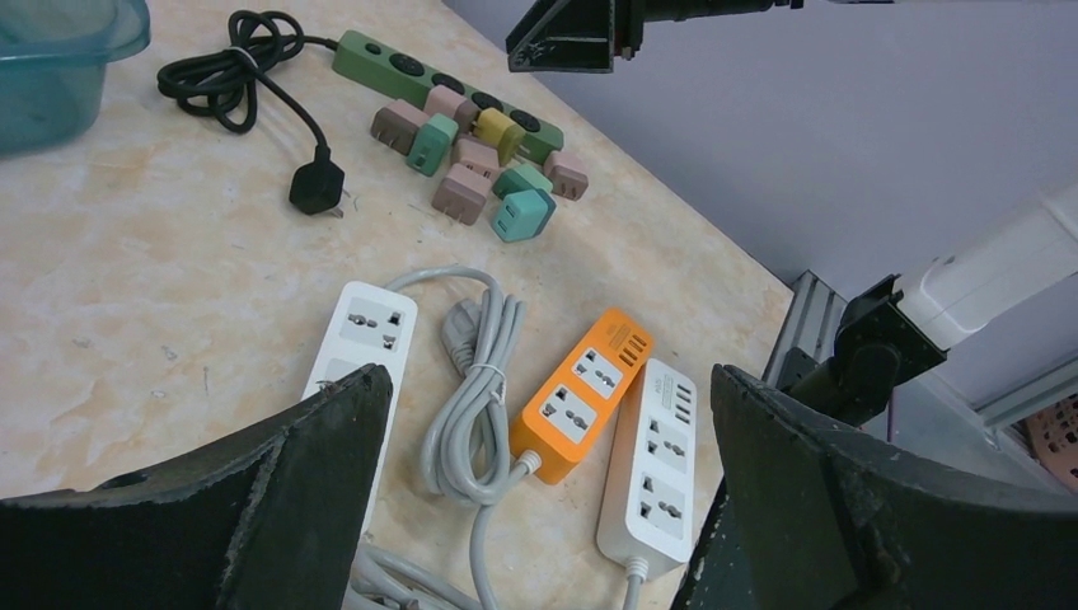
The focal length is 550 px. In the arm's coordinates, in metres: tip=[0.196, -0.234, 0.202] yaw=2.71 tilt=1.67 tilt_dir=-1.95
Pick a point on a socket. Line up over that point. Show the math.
Socket: at (645, 514)
Going straight down, the gripper lands at: (401, 574)
Error right in the image ≈ 0.142 m
Error up in the image ≈ 0.062 m
Image right, in the arm's axes = (cos(yaw), sin(yaw)) = (cos(2.71), sin(2.71)) = (-0.908, 0.418)
Image up, in the arm's axes = (-sin(yaw), cos(yaw)) = (-0.418, -0.908)
Move = error right × image right + error up × image up = 0.142 × (-0.908, 0.418) + 0.062 × (-0.418, -0.908) = (-0.155, 0.003) m
New position = tip + move = (0.196, -0.234) + (-0.155, 0.003) = (0.041, -0.231) m
Distance to move = √((-0.155)² + 0.003²) = 0.155 m
Lined up before moving (within 0.02 m)? 0.155 ≥ 0.02, so no
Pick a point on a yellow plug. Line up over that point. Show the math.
Yellow plug: at (563, 418)
Going straight down, the gripper lands at: (401, 574)
Error right in the image ≈ 0.086 m
Error up in the image ≈ 0.113 m
Image right, in the arm's axes = (cos(yaw), sin(yaw)) = (cos(2.71), sin(2.71)) = (-0.908, 0.418)
Image up, in the arm's axes = (-sin(yaw), cos(yaw)) = (-0.418, -0.908)
Move = error right × image right + error up × image up = 0.086 × (-0.908, 0.418) + 0.113 × (-0.418, -0.908) = (-0.125, -0.067) m
New position = tip + move = (0.196, -0.234) + (-0.125, -0.067) = (0.071, -0.301) m
Distance to move = √((-0.125)² + (-0.067)²) = 0.142 m
Lined up before moving (within 0.02 m)? 0.142 ≥ 0.02, so no
